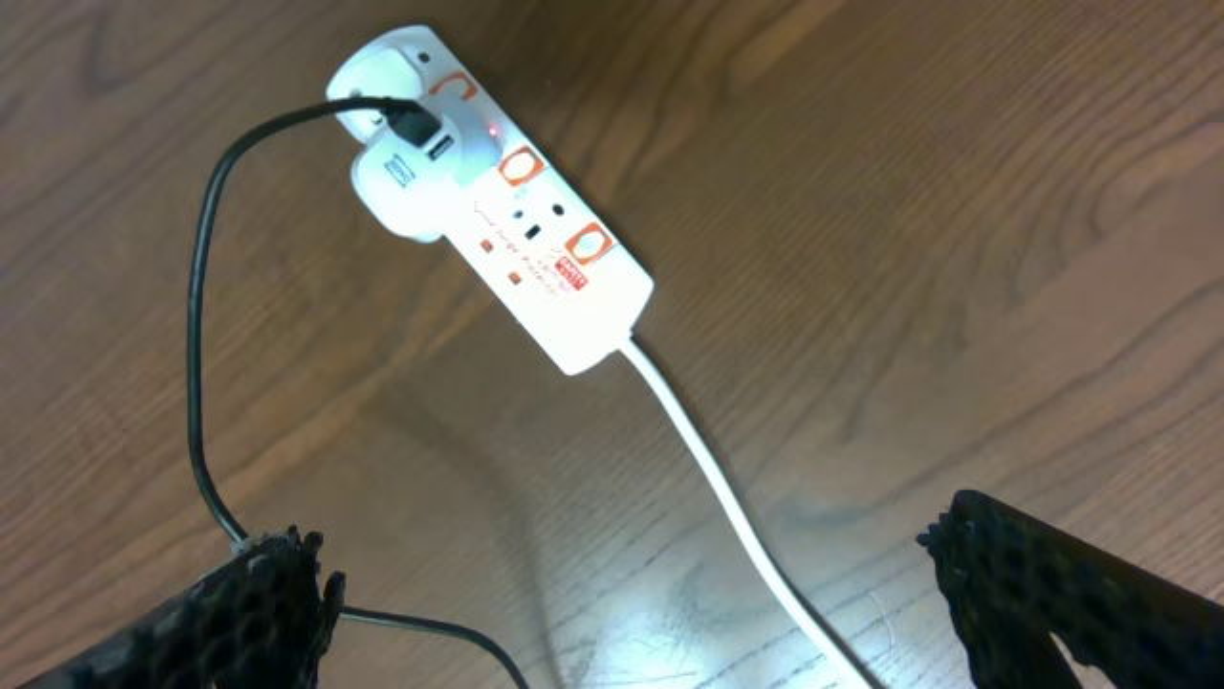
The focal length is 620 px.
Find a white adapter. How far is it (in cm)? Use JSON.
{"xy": [469, 188], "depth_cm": 29.8}
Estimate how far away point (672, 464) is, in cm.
33.4
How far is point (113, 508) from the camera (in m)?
0.363
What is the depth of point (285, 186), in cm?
35.6
